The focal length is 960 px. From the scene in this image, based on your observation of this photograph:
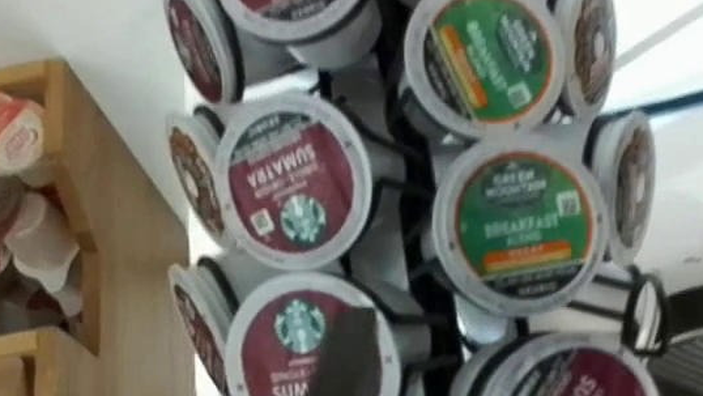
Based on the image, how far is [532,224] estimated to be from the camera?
0.815ft

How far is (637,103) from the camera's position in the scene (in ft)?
1.698

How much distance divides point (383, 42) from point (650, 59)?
24.4 cm

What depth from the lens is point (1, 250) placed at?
1.502ft

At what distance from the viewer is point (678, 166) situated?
584 mm

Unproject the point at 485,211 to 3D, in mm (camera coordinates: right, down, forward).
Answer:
(35, 3, 248)

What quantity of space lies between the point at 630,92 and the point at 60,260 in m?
0.302

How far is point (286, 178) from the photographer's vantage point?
26.1 centimetres

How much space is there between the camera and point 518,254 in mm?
247

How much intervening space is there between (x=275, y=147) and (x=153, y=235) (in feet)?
0.884

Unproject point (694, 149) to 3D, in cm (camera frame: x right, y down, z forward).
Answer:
(21.0, -3.0, 56.9)

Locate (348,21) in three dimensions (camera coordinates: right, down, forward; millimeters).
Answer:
(0, -50, 276)

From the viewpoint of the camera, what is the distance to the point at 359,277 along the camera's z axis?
10.33 inches

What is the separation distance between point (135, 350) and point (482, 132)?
261mm

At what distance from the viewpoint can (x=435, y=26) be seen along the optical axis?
0.851ft

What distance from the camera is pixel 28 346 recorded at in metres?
0.381

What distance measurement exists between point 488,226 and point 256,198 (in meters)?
0.063
